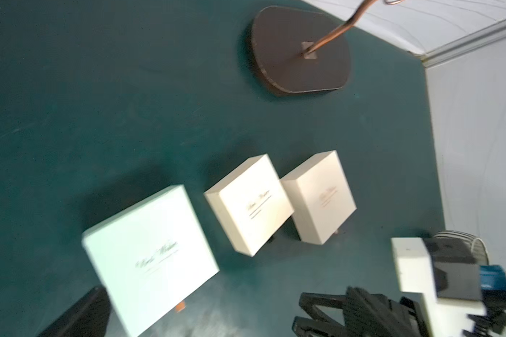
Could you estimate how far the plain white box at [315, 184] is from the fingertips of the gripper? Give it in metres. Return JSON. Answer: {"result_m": 0.257}
